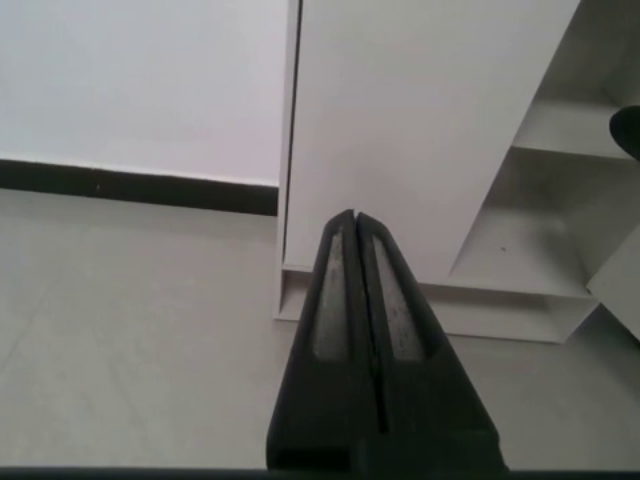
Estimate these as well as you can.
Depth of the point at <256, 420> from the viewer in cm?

48.4 centimeters.

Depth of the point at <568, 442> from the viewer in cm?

51.6 centimeters.

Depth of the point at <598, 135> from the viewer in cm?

46.2 centimeters.

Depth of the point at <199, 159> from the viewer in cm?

64.1 centimeters.

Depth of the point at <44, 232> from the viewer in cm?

63.0 centimeters.

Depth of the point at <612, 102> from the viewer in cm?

52.2 centimeters.

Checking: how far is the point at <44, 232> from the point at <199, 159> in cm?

25.1 centimeters.

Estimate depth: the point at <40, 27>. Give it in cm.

52.6 centimeters.

